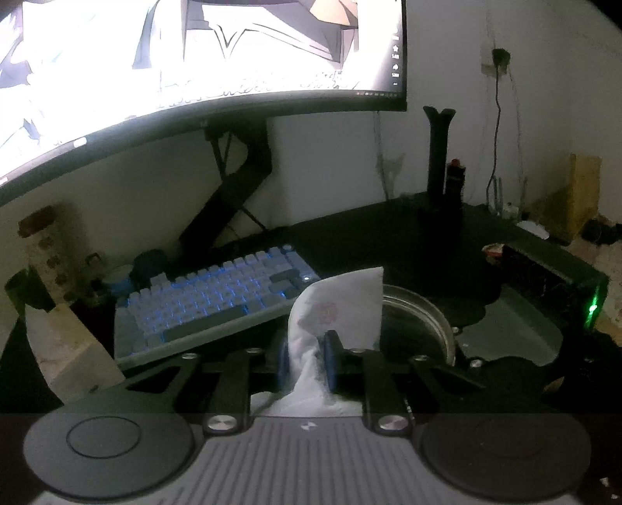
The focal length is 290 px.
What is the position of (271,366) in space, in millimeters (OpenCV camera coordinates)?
(-13, 36, 102)

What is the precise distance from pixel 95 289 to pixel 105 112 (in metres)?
0.340

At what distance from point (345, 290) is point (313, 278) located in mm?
241

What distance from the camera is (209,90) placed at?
8.97 inches

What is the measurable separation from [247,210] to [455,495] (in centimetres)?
54.4

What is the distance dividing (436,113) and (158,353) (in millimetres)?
668

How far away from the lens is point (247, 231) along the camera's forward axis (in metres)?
0.587

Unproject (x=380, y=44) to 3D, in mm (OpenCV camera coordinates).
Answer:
(96, -290, 280)

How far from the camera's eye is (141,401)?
0.199 ft

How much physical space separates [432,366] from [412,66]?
0.784m

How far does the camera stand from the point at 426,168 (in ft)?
2.510

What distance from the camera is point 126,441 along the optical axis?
4.2 cm

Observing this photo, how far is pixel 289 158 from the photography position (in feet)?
1.862

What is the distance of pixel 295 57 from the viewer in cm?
24.8

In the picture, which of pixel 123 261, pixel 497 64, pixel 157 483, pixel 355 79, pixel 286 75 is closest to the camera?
pixel 157 483

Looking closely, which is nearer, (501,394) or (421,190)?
(501,394)

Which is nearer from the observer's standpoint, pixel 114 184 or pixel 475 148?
pixel 114 184

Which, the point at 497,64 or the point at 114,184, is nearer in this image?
the point at 114,184

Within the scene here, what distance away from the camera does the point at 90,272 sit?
45.0 centimetres

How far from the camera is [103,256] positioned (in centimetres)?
46.7

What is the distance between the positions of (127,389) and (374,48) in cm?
40.5

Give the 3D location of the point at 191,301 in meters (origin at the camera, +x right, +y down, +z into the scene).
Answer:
(-0.157, 0.044, 0.377)

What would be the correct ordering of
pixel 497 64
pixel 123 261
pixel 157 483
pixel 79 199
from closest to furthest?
pixel 157 483, pixel 79 199, pixel 123 261, pixel 497 64
